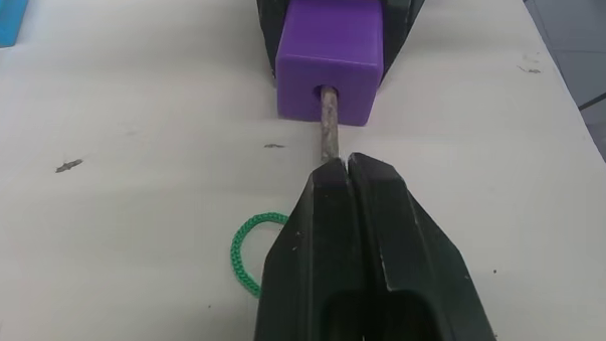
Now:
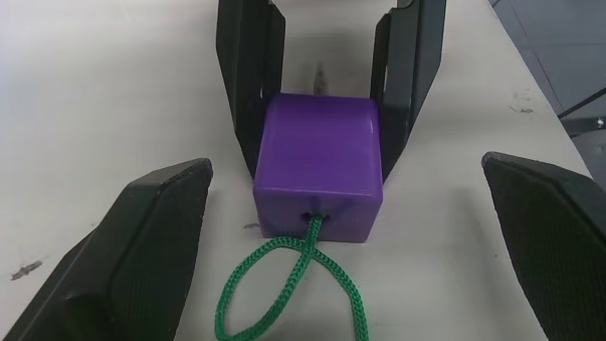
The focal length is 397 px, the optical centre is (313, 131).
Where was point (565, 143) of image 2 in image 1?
[566, 103]
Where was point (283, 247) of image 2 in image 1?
moved
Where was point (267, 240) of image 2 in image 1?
moved
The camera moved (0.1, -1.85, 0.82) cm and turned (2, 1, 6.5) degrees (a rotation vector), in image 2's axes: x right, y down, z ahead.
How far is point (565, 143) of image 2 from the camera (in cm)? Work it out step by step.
In image 1: (566, 103)
Lens distortion: small
Corrected for the turn = (566, 103) rotated by (-2, -1, -6.5) degrees = (552, 89)
Shift in y = 89 - 143 = -54 px
Pixels from centre = 89 - 131 = -42 px
Depth = (focal length × move down - pixels from centre × move ahead) / shift = (397 × (-1.85) - (-42) × 0.82) / (-54) = (-734.45 - (-34.44)) / (-54) = -700.01 / (-54) = 13.0 cm
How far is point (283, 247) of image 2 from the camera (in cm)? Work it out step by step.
In image 1: it moved, so can't triangulate
Depth ≈ 10.5 cm
